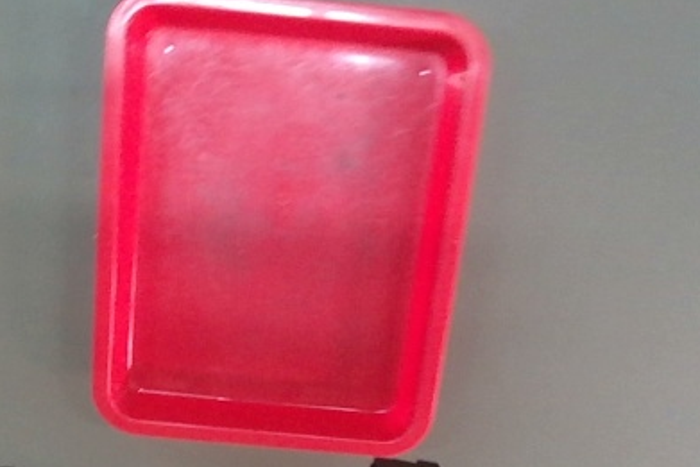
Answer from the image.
Let's figure out how wide the red tray is. Report lengths in mm. 263 mm, roughly.
distance from camera to the red tray in mm? The depth is 517 mm.
